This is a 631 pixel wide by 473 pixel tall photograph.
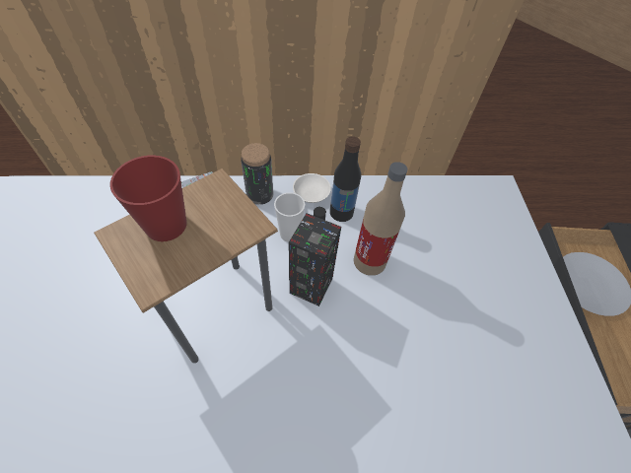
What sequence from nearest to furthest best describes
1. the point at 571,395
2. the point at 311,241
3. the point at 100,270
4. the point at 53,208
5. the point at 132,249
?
1. the point at 132,249
2. the point at 311,241
3. the point at 571,395
4. the point at 100,270
5. the point at 53,208

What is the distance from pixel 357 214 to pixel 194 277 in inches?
20.81

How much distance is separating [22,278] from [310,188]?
67.2 centimetres

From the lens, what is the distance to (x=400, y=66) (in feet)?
3.900

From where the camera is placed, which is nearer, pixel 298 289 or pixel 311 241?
pixel 311 241

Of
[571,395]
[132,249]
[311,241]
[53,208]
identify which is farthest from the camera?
[53,208]

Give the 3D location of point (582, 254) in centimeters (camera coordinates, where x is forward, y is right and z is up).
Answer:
(142.8, 96.4, -6.6)

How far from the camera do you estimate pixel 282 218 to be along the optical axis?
2.764 ft

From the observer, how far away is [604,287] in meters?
1.375

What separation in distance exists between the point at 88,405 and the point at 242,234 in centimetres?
44.4

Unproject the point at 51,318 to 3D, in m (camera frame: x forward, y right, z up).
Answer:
(0.796, -0.531, -0.166)

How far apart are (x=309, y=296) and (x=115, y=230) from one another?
39.1 centimetres

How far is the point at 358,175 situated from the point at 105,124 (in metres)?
0.946

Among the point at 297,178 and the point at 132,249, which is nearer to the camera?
the point at 132,249

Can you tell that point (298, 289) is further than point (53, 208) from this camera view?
No

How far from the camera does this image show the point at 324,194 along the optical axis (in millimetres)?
1004

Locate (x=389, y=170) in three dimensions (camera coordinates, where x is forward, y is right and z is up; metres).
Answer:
(0.662, 0.125, 0.110)

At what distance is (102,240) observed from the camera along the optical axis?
1.875ft

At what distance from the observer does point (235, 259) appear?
2.776 feet

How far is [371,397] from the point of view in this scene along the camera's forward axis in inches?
29.08

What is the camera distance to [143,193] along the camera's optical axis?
567 millimetres

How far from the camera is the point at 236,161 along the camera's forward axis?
1.477m

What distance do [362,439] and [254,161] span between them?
0.592 meters
